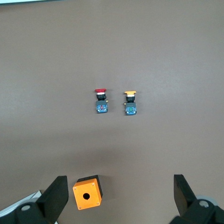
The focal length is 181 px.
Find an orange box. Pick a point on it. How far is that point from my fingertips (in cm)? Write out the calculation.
Where the fingertips would meet: pixel (120, 178), depth ≈ 16.4 cm
Orange box: pixel (88, 192), depth ≈ 56.6 cm
Ahead = object depth − fingertip depth = 56.6 − 16.4 = 40.2 cm
Right of the fingertips ≈ -12.9 cm
Down from the fingertips ≈ 19.0 cm
Total distance = √(ahead² + right² + down²) = √(40.2² + (-12.9)² + 19.0²) = 46.3 cm
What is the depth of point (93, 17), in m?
0.597
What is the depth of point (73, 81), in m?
0.608
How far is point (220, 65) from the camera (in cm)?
61.0
